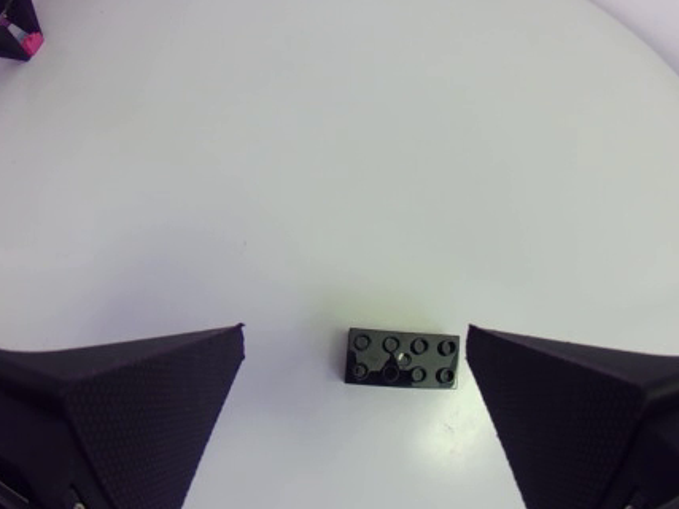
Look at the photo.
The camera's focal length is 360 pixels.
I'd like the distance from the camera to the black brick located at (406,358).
Roughly 0.191m from the viewpoint.

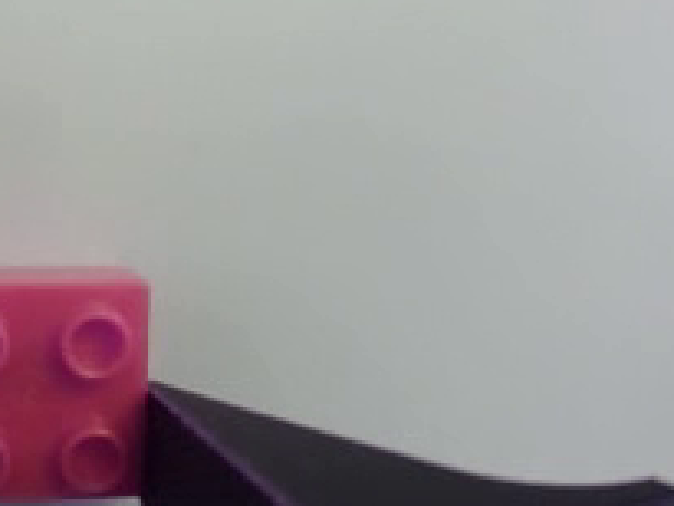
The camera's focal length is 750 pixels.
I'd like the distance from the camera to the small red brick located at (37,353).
Roughly 0.092m from the viewpoint.

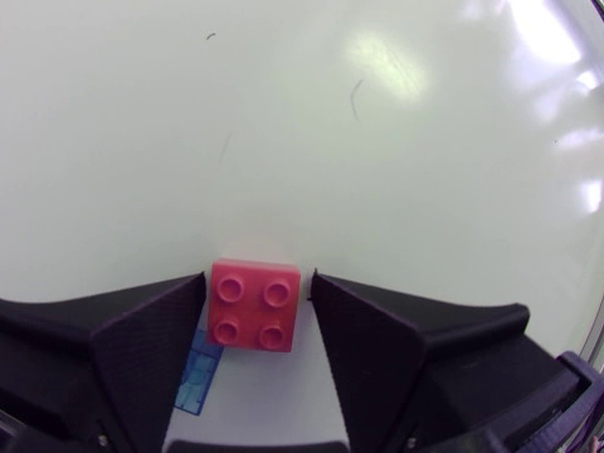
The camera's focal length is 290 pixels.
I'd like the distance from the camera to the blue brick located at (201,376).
Roughly 0.110m from the viewpoint.

